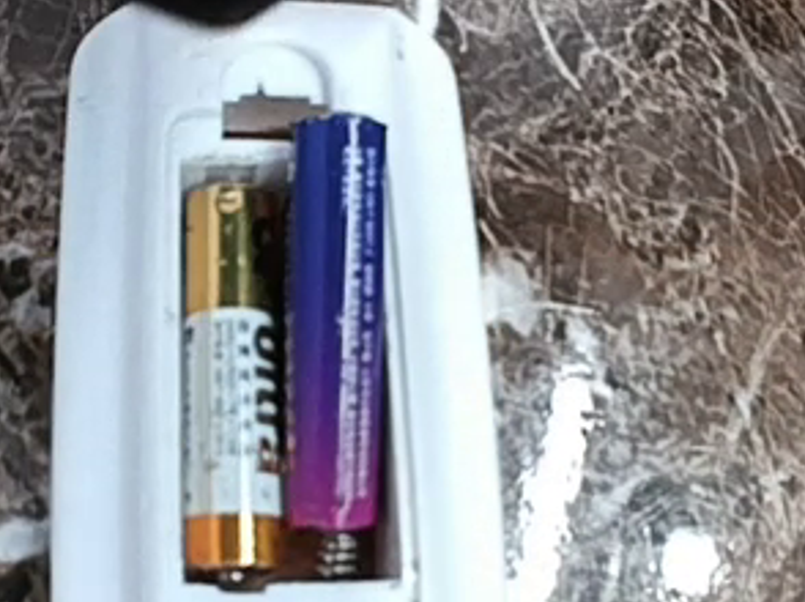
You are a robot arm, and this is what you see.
Scrolling through this picture from its lower end, which of the purple battery near (x=335, y=296) or the gold-and-white battery near (x=231, y=409) do you come across first?

the gold-and-white battery

To put the gold-and-white battery near (x=231, y=409) dead centre, is aiming the camera a bit more to the right the correct fix?

no

If you spun the picture half a turn, which of the gold-and-white battery near (x=231, y=409) or the purple battery near (x=335, y=296) would sit higher in the frame?

the gold-and-white battery

